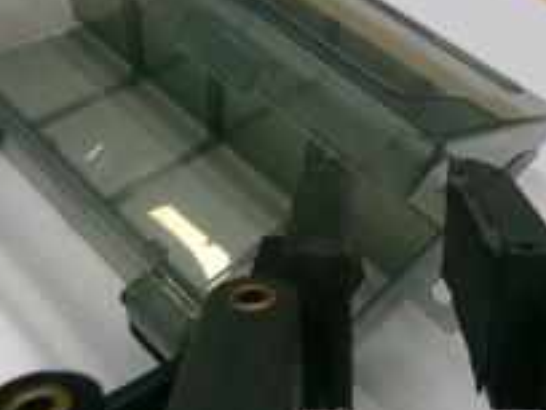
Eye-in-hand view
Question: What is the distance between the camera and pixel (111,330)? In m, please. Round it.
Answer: 0.18

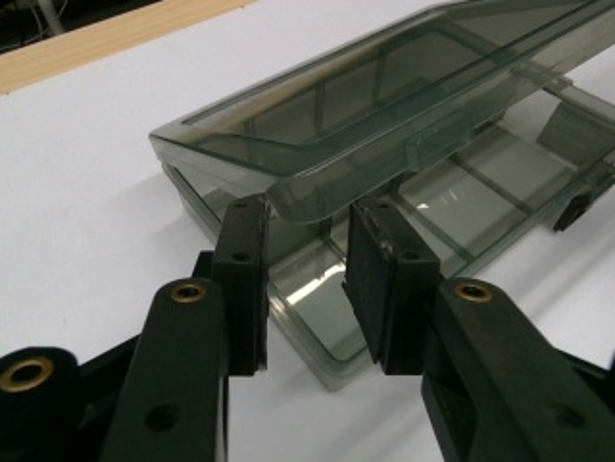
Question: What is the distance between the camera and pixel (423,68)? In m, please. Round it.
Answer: 0.25

